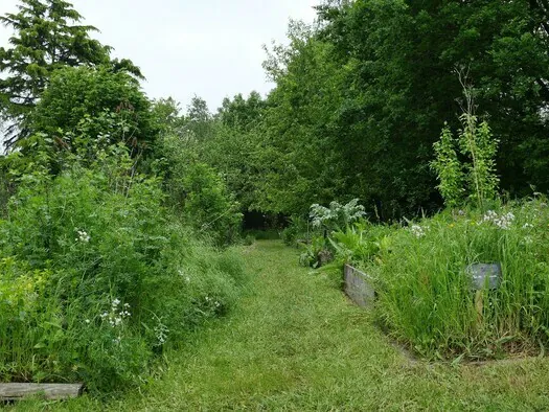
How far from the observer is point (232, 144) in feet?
89.4

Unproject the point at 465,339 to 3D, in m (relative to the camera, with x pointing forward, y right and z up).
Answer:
(3.32, 1.38, -0.96)

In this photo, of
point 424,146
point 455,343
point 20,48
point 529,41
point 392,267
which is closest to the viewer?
point 455,343

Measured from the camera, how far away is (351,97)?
1342 centimetres

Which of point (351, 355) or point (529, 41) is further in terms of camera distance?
point (529, 41)

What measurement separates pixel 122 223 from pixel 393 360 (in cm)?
248

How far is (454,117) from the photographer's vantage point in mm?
11280

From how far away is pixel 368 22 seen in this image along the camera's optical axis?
12473 millimetres

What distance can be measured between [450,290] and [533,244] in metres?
0.88

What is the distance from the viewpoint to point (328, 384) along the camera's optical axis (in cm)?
293

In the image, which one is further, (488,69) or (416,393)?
(488,69)

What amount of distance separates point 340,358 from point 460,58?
29.3 ft

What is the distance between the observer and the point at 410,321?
11.8 ft

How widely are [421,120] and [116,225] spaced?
8.55 metres

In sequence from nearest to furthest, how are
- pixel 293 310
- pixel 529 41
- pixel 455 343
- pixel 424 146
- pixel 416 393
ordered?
pixel 416 393, pixel 455 343, pixel 293 310, pixel 529 41, pixel 424 146

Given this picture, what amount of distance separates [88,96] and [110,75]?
1094mm

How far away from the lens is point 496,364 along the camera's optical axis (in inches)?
119

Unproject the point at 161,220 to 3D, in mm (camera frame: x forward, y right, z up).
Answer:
(4640, -1093, -138)

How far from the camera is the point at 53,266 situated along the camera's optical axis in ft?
12.1

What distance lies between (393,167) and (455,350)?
943cm

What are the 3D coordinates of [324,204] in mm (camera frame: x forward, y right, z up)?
(15708, 1698, 52)

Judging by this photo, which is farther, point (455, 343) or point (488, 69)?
point (488, 69)

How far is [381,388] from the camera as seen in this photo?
281 cm
